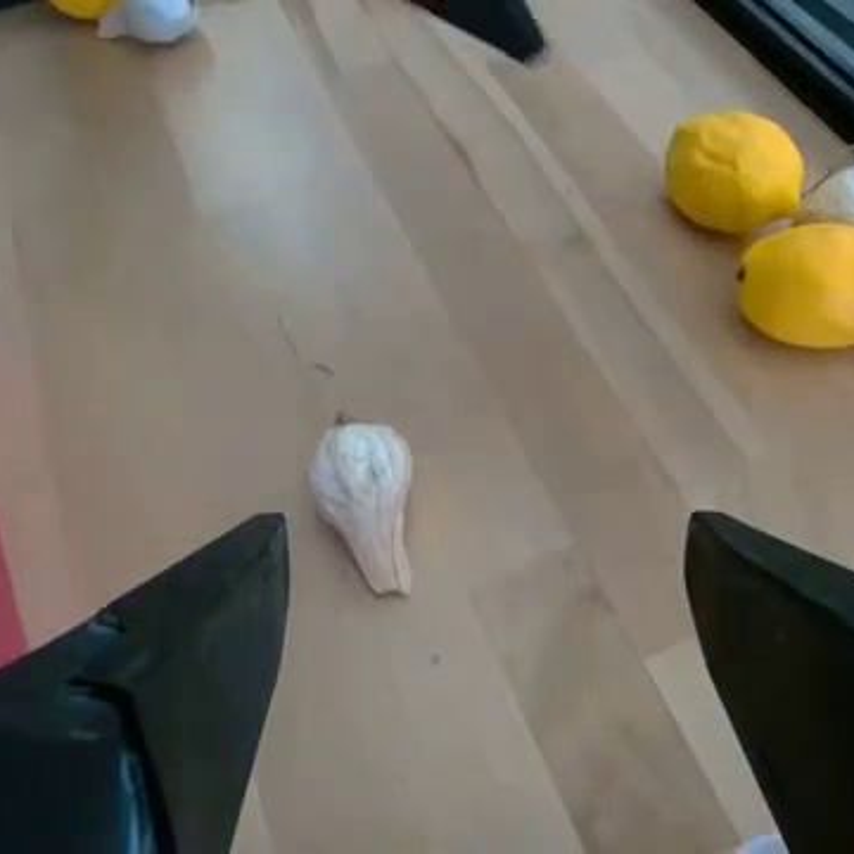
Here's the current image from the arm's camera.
Suppose another picture is butted against this photo's right edge. Is the yellow lemon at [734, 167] nearer that shared border than the opposite edge?

Yes

Which side border of the image, right or left, has more space between it and the yellow lemon?

Left

